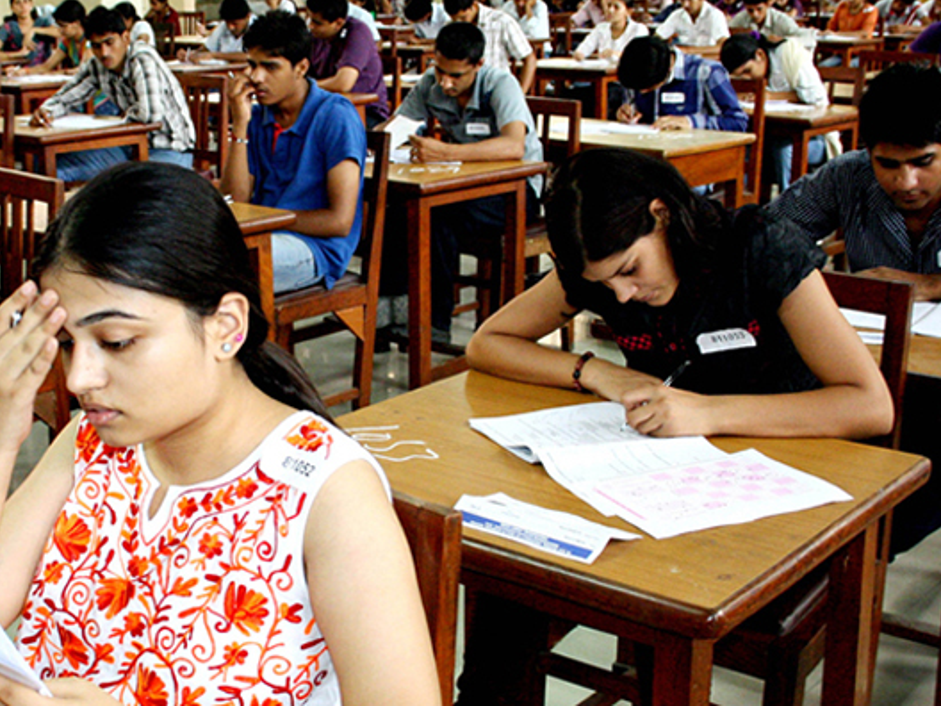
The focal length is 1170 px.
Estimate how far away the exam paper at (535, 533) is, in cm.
118.6
